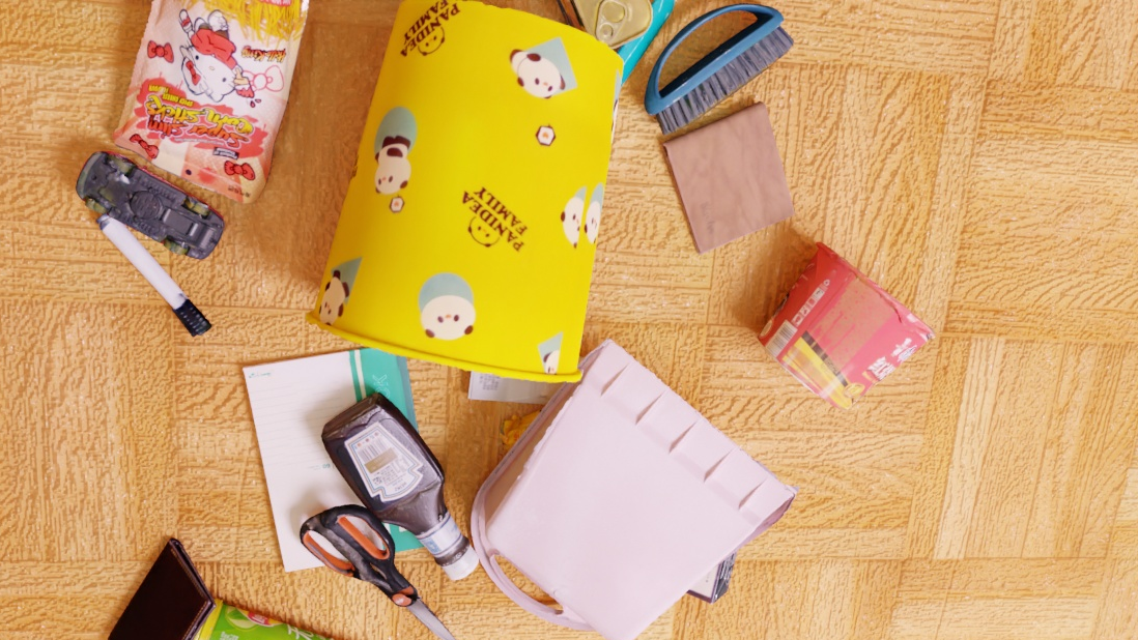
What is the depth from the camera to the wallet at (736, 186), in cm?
88.8
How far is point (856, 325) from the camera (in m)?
0.834
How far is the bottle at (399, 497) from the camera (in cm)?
89.7
